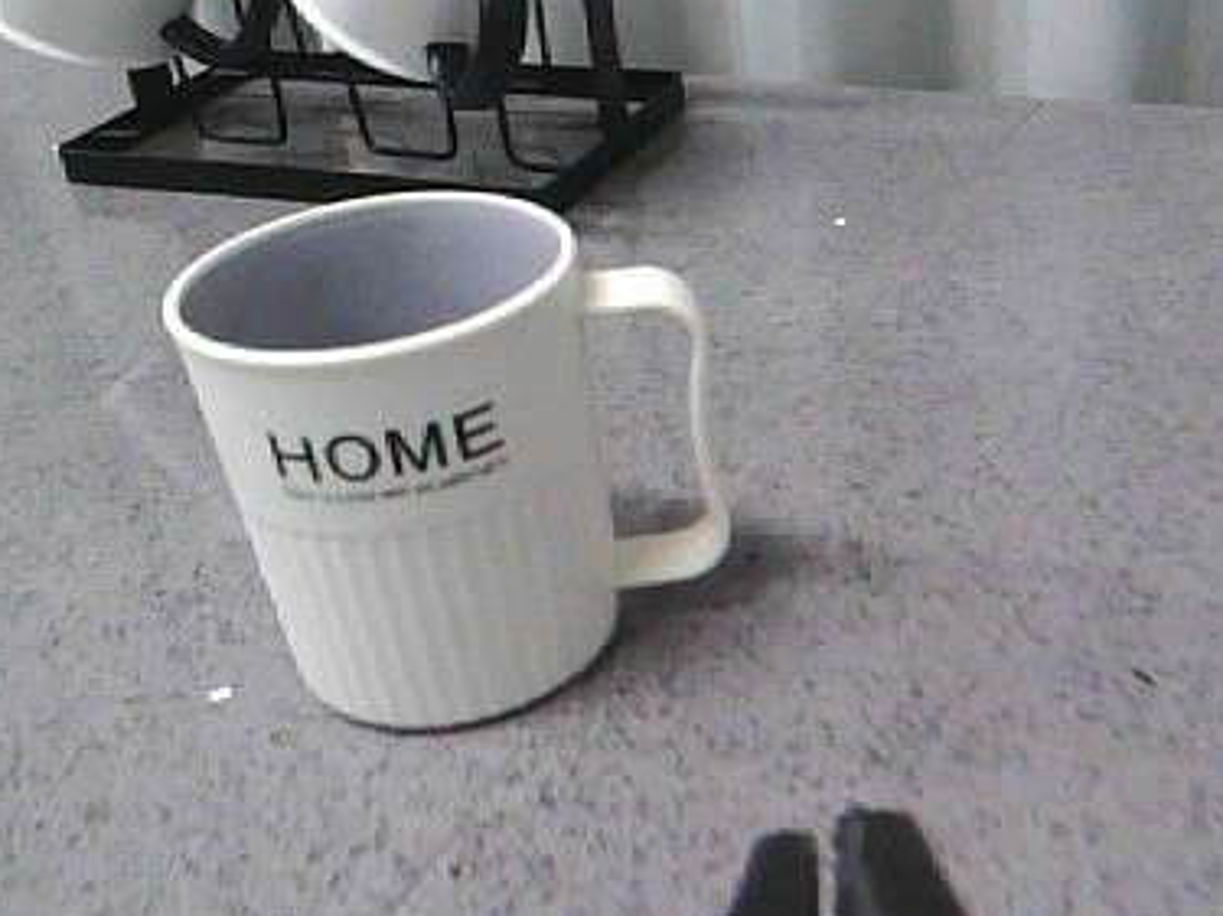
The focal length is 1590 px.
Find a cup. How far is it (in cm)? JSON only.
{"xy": [468, 396], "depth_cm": 29.9}
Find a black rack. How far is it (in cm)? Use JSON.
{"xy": [291, 125], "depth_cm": 67.3}
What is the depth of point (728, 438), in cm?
44.1
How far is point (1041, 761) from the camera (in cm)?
32.3
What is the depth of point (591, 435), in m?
0.334
